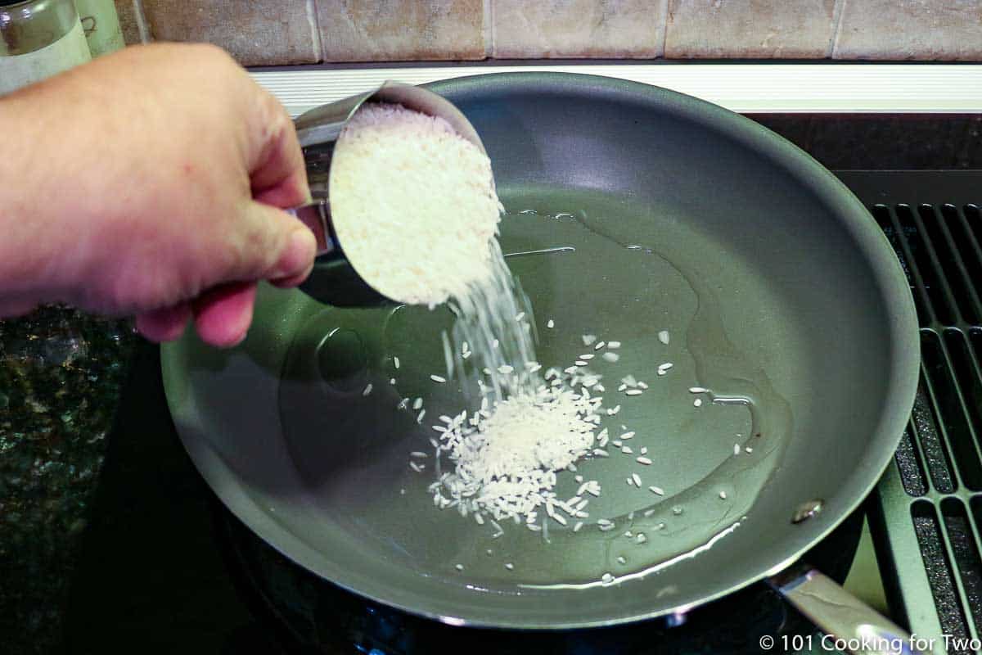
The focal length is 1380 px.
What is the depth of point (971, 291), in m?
0.574
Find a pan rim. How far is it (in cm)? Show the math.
Pixel: (826, 196)
Opposite edges: (326, 579), (874, 225)
Apparent span = sqrt((874 - 326)^2 + (579 - 225)^2) = 652 px
Real span: about 25.4 cm
Distance from the camera = focal length * real span / apparent span = 1380 * 25.4 / 652 = 53.8 cm
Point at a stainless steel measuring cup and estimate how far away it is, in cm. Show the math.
Pixel: (318, 168)
Opposite edges: (313, 295), (389, 82)
Apparent span = sqrt((389 - 313)^2 + (295 - 82)^2) = 226 px
Real span: about 8.3 cm
Distance from the camera = focal length * real span / apparent span = 1380 * 8.3 / 226 = 50.7 cm
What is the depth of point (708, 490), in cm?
51.6
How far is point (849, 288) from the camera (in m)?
0.560
